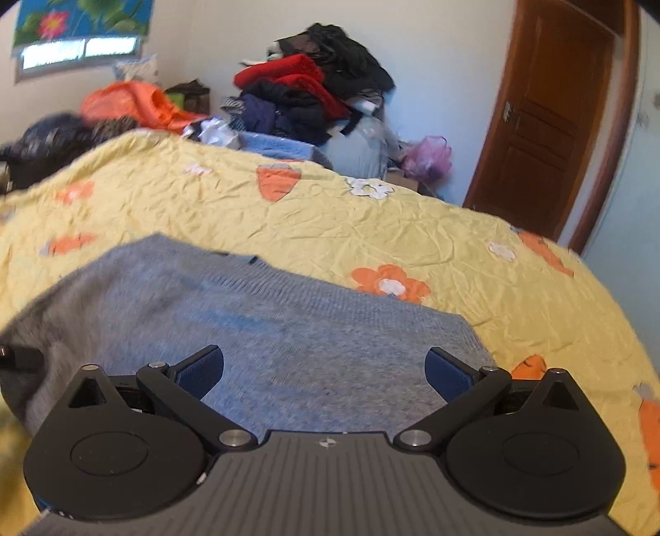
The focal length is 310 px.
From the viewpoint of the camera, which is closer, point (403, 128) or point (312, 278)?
point (312, 278)

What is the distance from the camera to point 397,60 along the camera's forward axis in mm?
1760

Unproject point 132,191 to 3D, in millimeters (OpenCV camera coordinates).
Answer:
(-338, -148, 441)

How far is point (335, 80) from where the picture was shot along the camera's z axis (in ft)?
5.009

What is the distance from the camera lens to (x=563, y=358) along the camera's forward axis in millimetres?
288

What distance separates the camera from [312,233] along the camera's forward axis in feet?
1.422

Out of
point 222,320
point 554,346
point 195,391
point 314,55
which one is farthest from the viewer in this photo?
point 314,55

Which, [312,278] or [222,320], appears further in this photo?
[312,278]

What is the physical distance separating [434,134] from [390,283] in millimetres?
2065

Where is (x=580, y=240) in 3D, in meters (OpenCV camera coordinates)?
(1.127, -0.162, 1.017)

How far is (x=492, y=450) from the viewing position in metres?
0.049

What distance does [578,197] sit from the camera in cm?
179.1

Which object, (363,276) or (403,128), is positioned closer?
(363,276)

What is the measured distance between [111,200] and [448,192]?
7.404 ft

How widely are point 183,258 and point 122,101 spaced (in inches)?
33.38

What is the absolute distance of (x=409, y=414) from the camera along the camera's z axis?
198 millimetres

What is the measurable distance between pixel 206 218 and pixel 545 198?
2.465 metres

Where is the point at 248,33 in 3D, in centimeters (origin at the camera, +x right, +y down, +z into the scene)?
(-63.6, -197.3, 184.9)

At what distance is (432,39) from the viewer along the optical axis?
5.245 feet

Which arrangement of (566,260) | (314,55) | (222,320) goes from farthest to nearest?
(314,55) > (566,260) > (222,320)

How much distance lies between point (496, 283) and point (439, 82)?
6.668 feet

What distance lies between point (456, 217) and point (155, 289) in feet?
1.822

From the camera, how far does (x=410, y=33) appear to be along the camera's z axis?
161.3cm
